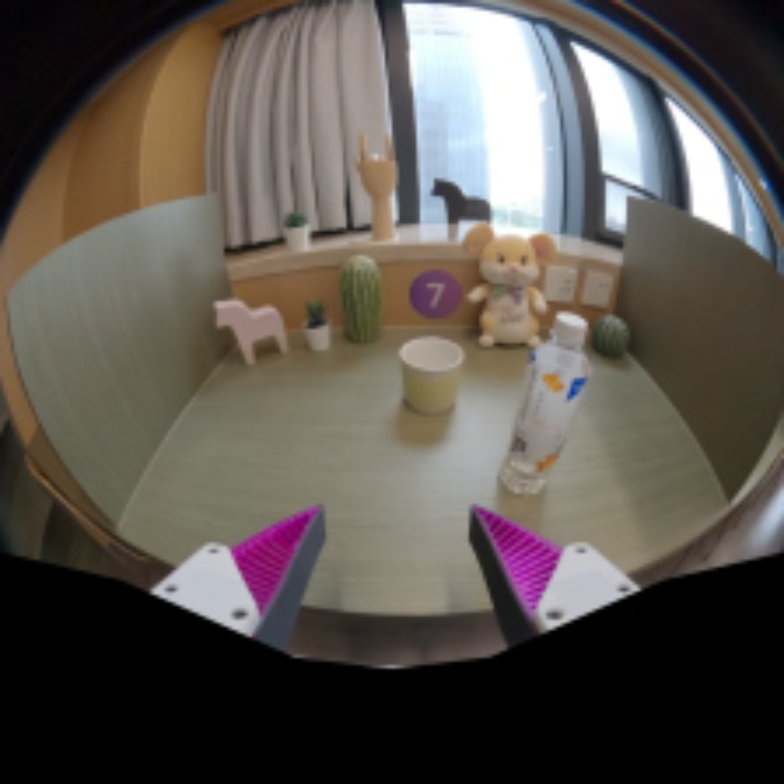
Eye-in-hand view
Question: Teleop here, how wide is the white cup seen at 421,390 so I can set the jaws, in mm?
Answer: I'd put it at 78mm.

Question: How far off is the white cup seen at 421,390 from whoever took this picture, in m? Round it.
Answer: 0.44m from the camera.

